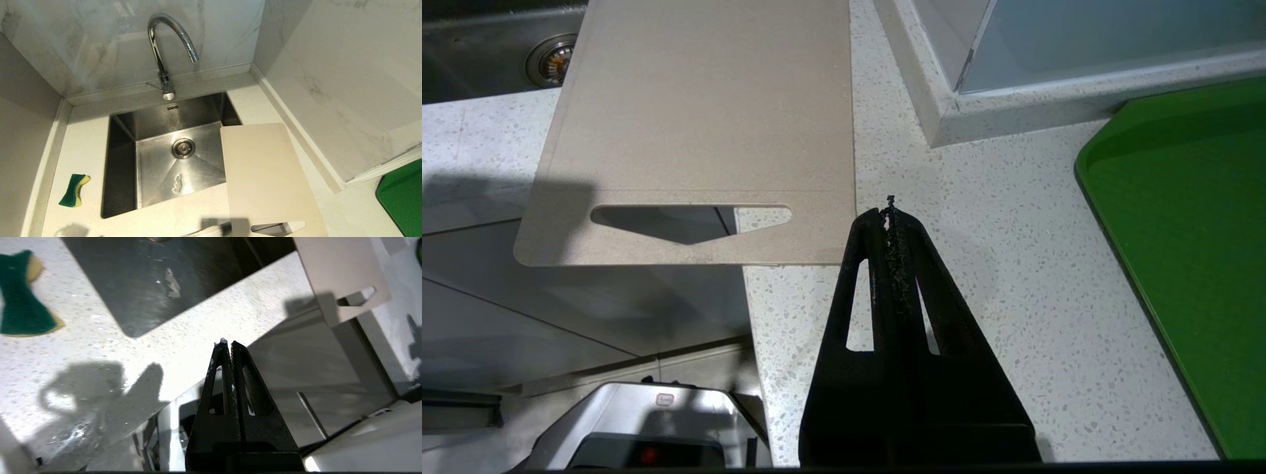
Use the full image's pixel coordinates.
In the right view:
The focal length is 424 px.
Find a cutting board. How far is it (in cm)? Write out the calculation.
Location: (705, 125)
Edges: (549, 133), (852, 133)
Size in the image = 852 - 549 = 303 px
Real size: about 25.0 cm
Distance from the camera = focal length * real size / size in the image = 424 * 25.0 / 303 = 35.0 cm
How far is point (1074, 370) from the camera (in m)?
0.286
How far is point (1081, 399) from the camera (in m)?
0.278
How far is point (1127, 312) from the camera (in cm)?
30.4
